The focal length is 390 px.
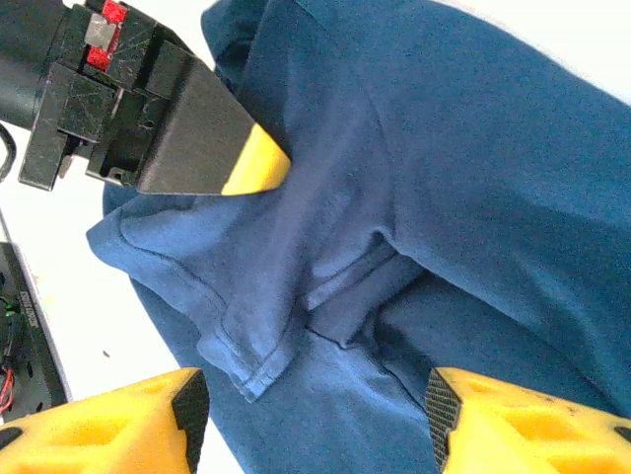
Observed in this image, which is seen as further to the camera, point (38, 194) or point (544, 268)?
point (38, 194)

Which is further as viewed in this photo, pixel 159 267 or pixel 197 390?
pixel 159 267

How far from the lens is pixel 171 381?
0.269 ft

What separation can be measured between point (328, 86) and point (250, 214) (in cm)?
7.3

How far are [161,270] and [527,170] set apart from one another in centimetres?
18.9

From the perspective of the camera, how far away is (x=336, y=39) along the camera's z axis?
182 mm

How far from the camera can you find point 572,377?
5.06 inches

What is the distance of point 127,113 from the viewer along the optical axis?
142 mm

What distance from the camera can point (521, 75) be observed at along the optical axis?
148 millimetres

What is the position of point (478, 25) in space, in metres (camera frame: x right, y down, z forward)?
(0.067, -0.088, 0.157)

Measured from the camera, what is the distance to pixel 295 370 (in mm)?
183

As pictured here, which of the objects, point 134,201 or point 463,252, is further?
point 134,201

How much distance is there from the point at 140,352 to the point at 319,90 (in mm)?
199

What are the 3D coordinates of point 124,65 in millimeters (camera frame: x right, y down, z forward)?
(-61, -56, 123)

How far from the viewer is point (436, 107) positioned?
15.9cm

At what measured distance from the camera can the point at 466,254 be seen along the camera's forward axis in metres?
0.145

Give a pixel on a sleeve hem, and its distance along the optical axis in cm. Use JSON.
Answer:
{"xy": [246, 361], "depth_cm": 18.4}

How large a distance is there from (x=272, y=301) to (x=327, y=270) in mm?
29
